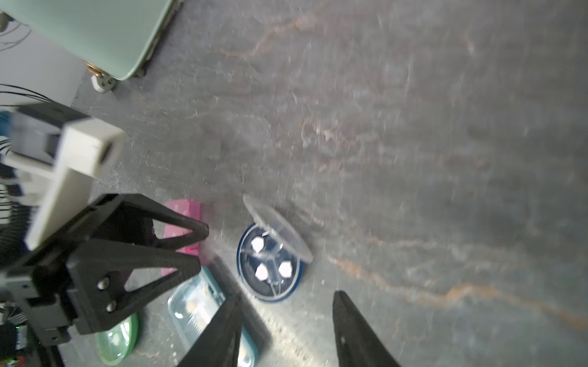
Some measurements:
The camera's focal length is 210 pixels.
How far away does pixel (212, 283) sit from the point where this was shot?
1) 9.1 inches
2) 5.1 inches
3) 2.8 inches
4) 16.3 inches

1

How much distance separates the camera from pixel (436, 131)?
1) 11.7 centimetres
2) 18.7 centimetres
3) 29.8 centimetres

2

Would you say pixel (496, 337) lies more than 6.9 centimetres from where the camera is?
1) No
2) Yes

2

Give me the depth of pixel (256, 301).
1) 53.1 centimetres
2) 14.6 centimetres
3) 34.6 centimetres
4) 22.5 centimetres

4

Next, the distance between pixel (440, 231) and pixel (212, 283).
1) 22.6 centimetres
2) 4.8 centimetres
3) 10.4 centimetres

1

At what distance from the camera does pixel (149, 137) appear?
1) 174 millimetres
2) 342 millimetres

2

